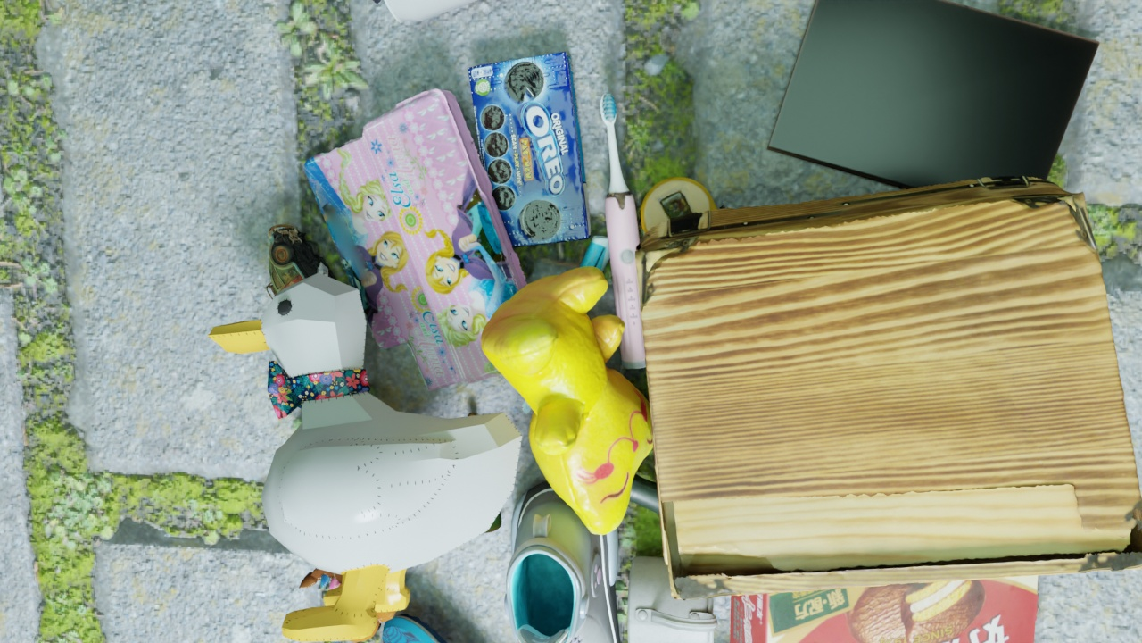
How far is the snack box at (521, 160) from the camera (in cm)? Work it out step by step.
Edges: (516, 59), (544, 244)
Actual size parallel to the image plane: about 15.3 cm
Size in pixels = sqrt((544 - 516)^2 + (244 - 59)^2) = 187 px
Focal length: about 820 px
Distance from the camera = focal length * actual size / size in pixels = 820 * 15.3 / 187 = 67.1 cm
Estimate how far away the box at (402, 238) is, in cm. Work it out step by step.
Edges: (373, 120), (481, 379)
Actual size parallel to the image plane: about 23.3 cm
Size in pixels = sqrt((481 - 373)^2 + (379 - 120)^2) = 281 px
Distance from the camera = focal length * actual size / size in pixels = 820 * 23.3 / 281 = 68.0 cm
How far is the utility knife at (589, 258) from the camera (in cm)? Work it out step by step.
Edges: (605, 235), (528, 414)
Actual size parallel to the image plane: about 16.5 cm
Size in pixels = sqrt((605 - 528)^2 + (414 - 235)^2) = 195 px
Distance from the camera = focal length * actual size / size in pixels = 820 * 16.5 / 195 = 69.4 cm
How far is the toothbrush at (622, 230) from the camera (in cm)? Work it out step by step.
Edges: (610, 93), (634, 368)
Actual size parallel to the image plane: about 22.3 cm
Size in pixels = sqrt((634 - 610)^2 + (368 - 93)^2) = 276 px
Distance from the camera = focal length * actual size / size in pixels = 820 * 22.3 / 276 = 66.3 cm
